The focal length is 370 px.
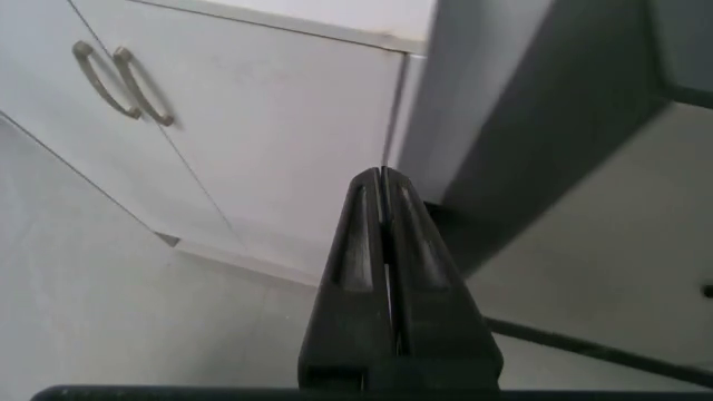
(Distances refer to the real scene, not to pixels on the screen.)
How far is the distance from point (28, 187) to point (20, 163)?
0.10 meters

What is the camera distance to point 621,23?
330 mm

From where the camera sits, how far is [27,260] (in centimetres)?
104.3

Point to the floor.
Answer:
[100, 301]

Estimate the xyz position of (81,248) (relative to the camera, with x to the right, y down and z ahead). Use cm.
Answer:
(-80.2, 14.5, 105.6)

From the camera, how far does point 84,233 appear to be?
3.536ft

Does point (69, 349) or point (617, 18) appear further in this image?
point (69, 349)

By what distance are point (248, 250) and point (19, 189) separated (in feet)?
2.74

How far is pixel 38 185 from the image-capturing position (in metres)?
1.15

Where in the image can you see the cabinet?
[279, 123]

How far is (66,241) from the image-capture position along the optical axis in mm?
1068

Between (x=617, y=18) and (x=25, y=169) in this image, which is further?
(x=25, y=169)

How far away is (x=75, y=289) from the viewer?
1.00 metres

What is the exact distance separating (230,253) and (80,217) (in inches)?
19.99

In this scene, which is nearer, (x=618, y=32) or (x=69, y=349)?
(x=618, y=32)

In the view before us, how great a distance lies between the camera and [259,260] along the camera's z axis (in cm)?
99.2

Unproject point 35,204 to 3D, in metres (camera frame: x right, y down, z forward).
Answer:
(-1.001, 0.014, 1.125)

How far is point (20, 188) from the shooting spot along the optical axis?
1.15 meters

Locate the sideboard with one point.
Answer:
(535, 123)

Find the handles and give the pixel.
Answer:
(136, 87)

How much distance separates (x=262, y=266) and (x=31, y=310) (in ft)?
2.09
